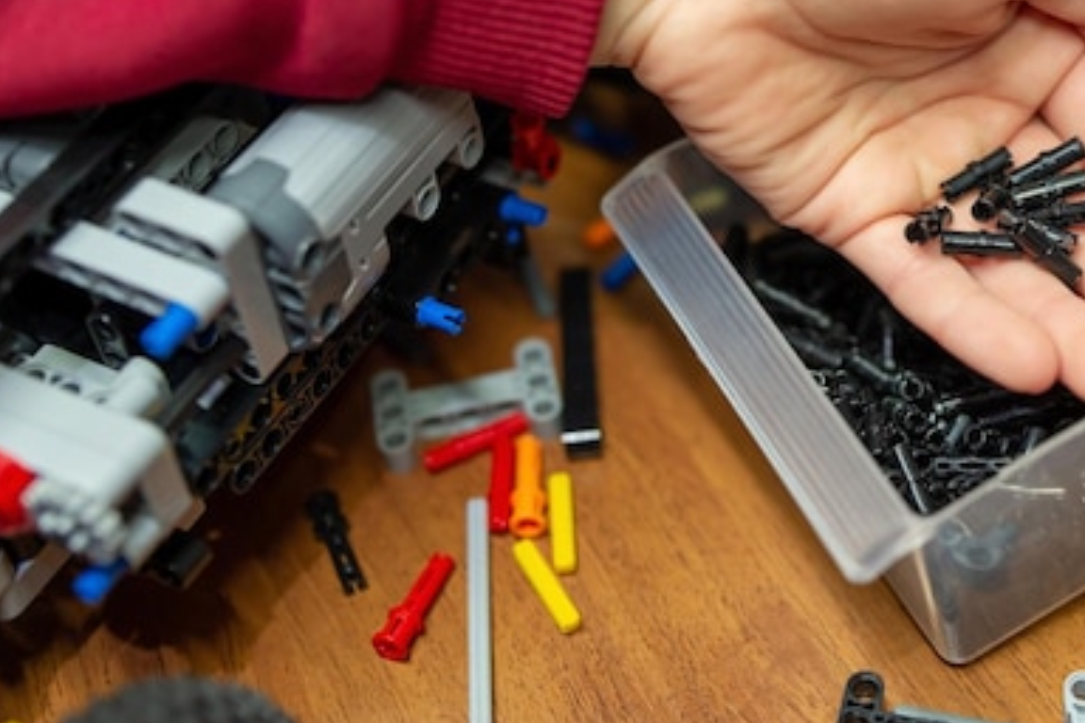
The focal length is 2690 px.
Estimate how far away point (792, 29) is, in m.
0.511
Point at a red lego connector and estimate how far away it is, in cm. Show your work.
Location: (413, 611)
Edges: (382, 656), (445, 554)
Size in pixels = √((445 - 382)² + (656 - 554)²) = 120 px
Real size ≈ 2.3 cm
Depth = focal length · real size / size in pixels = 2690 · 2.3 / 120 = 51.6 cm
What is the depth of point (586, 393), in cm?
55.1
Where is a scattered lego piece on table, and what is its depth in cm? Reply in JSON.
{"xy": [478, 619], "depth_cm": 51.5}
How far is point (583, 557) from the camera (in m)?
0.527
